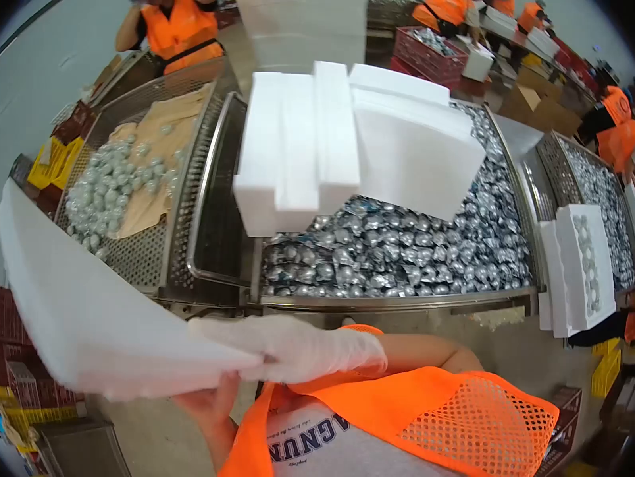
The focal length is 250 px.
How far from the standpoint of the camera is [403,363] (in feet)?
0.976

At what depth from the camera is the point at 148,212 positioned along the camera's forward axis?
68.6 centimetres

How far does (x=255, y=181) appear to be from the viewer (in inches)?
16.33

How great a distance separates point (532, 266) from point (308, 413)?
85.2 cm

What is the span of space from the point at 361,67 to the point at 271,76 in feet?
1.344

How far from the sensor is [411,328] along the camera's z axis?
4.296 ft

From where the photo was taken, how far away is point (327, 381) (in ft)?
0.953

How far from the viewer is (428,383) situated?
0.685 ft

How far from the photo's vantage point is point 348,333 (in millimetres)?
275

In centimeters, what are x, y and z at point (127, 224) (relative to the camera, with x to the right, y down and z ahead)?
(-69.3, -5.9, 69.3)

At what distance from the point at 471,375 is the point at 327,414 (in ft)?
0.540

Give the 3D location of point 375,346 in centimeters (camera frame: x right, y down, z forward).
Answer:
(7.1, 13.0, 27.0)

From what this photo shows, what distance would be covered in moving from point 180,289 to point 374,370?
0.487m

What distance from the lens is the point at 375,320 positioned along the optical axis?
1368mm

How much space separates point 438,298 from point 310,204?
42.8 cm

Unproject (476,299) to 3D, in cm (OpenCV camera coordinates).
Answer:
(48.0, 17.8, 60.3)

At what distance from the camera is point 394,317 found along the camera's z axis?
130.9 centimetres

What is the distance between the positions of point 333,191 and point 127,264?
0.717 meters
